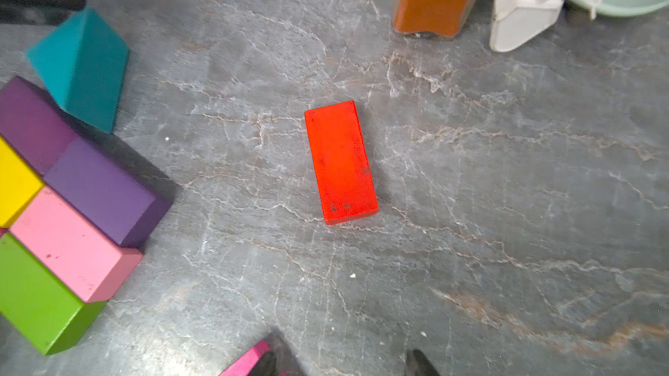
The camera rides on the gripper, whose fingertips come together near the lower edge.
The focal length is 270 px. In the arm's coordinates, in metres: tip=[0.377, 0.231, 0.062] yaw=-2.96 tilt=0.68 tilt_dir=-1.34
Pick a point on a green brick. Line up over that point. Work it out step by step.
Green brick: at (48, 314)
Spot straight below the gripper: (347, 333)
Offset right in the image ≈ -0.151 m
Offset up in the image ≈ 0.008 m
Image right, in the arm's axes = (cos(yaw), sin(yaw)) = (cos(-2.96), sin(-2.96)) = (-0.984, -0.181)
Image up, in the arm's axes = (-sin(yaw), cos(yaw)) = (0.181, -0.984)
Move = offset right * image right + offset up * image up = -0.151 * (-0.984, -0.181) + 0.008 * (0.181, -0.984) = (0.150, 0.019) m
Goal = tip + move = (0.377, 0.231) + (0.150, 0.019) = (0.527, 0.250) m
Length of the move = sqrt(0.150^2 + 0.019^2) = 0.151 m
Already lined up (within 0.02 m)? 0.151 >= 0.02, so no
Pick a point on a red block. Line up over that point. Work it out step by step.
Red block: at (340, 163)
Spot straight below the gripper: (347, 333)
Offset right in the image ≈ -0.004 m
Offset up in the image ≈ 0.084 m
Image right, in the arm's axes = (cos(yaw), sin(yaw)) = (cos(-2.96), sin(-2.96)) = (-0.984, -0.181)
Image up, in the arm's axes = (-sin(yaw), cos(yaw)) = (0.181, -0.984)
Move = offset right * image right + offset up * image up = -0.004 * (-0.984, -0.181) + 0.084 * (0.181, -0.984) = (0.019, -0.082) m
Goal = tip + move = (0.377, 0.231) + (0.019, -0.082) = (0.396, 0.149) m
Length of the move = sqrt(0.019^2 + (-0.082)^2) = 0.084 m
Already lined up (within 0.02 m)? 0.084 >= 0.02, so no
